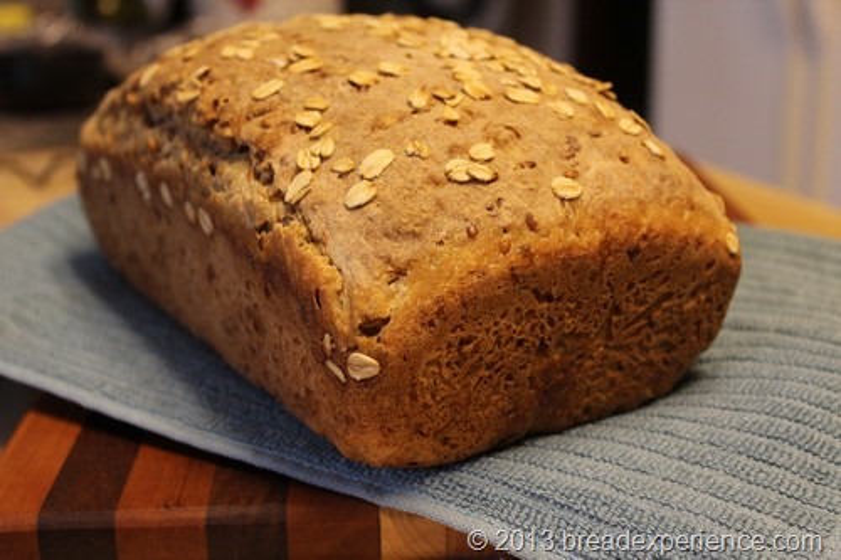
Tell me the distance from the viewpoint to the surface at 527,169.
469 mm

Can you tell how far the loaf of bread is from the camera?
451 mm

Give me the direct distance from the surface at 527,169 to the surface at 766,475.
107 mm

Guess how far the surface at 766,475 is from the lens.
452 mm

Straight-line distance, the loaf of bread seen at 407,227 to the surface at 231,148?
77 mm

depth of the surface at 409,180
460 mm

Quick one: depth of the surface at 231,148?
500 mm

